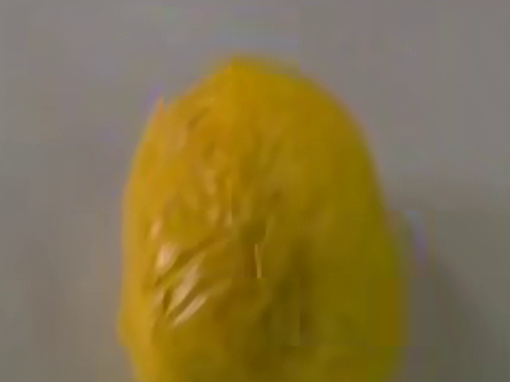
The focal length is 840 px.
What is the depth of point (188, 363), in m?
0.13
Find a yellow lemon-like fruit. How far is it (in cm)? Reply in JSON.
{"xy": [260, 240], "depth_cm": 13.0}
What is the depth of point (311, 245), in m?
0.13
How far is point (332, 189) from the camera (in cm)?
13.6
